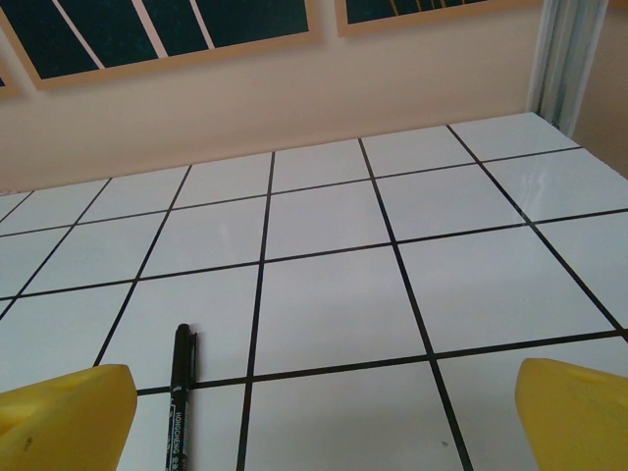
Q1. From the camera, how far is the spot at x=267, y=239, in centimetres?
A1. I'd estimate 31.6 centimetres.

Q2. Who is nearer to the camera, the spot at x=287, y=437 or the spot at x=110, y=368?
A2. The spot at x=110, y=368, by the look of it.

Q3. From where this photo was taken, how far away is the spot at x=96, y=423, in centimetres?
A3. Roughly 8.0 centimetres from the viewpoint.

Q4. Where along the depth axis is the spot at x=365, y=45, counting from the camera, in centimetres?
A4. The camera is 42.8 centimetres from the spot at x=365, y=45.

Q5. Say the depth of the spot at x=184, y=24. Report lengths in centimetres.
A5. The depth is 40.9 centimetres.

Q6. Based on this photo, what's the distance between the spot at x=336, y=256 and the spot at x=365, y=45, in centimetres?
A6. I get 27.1 centimetres.

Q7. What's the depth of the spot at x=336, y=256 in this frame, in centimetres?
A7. 28.8 centimetres or so.

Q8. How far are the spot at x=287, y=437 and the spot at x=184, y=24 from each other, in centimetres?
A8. Estimated: 41.3 centimetres.

